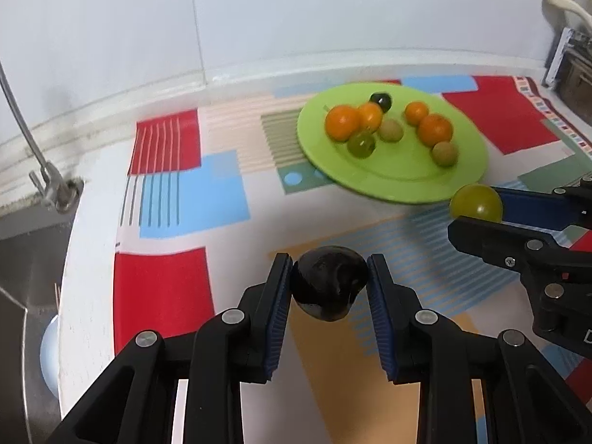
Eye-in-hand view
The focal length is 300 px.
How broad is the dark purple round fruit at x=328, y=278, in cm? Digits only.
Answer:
2.5
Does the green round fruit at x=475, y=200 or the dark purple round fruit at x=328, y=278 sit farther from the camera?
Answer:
green round fruit
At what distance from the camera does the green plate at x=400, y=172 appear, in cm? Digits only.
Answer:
29.2
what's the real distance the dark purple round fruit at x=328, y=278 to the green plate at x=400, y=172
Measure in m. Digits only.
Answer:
0.210
